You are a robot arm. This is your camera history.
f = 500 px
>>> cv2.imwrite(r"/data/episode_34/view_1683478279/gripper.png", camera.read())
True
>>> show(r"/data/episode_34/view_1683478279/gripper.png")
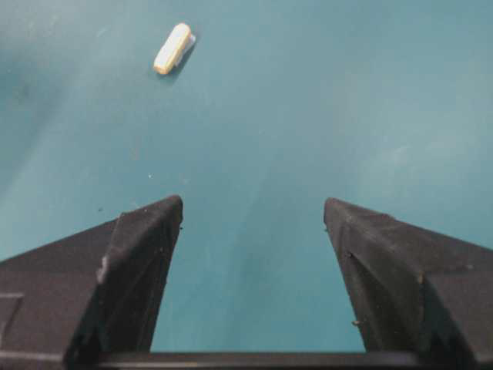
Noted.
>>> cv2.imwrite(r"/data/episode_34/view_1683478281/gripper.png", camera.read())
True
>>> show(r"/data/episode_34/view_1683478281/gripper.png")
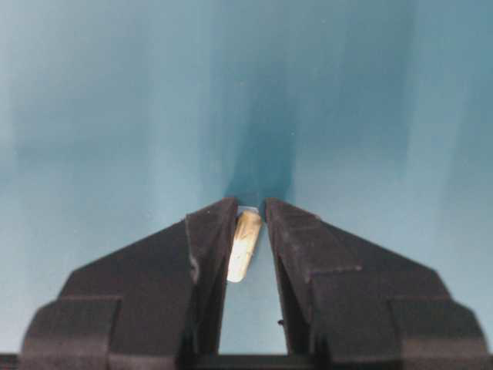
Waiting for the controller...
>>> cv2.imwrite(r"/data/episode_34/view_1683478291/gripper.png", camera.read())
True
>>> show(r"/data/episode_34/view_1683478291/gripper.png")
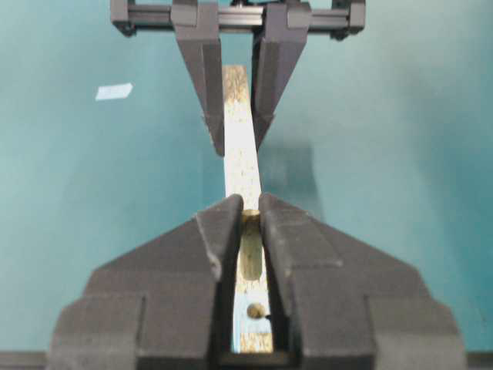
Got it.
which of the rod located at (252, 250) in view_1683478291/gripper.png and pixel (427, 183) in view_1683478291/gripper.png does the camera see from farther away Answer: Pixel (427, 183) in view_1683478291/gripper.png.
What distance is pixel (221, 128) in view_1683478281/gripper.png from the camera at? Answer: 0.14m.
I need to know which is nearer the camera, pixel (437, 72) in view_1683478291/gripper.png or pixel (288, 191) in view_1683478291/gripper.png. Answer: Pixel (288, 191) in view_1683478291/gripper.png.
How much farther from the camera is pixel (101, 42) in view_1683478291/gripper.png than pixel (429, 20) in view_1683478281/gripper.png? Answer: 0.33m.
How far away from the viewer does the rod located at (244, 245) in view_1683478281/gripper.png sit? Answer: 0.15m.
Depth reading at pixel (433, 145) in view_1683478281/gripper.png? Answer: 0.15m.
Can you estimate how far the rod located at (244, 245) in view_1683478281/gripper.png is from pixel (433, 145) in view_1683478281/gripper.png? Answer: 0.06m.
